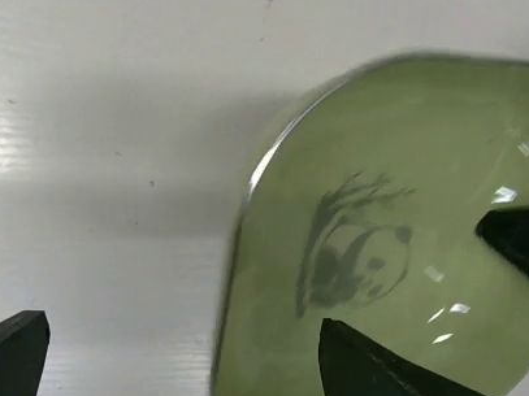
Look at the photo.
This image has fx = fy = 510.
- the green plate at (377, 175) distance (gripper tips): 92 millimeters.
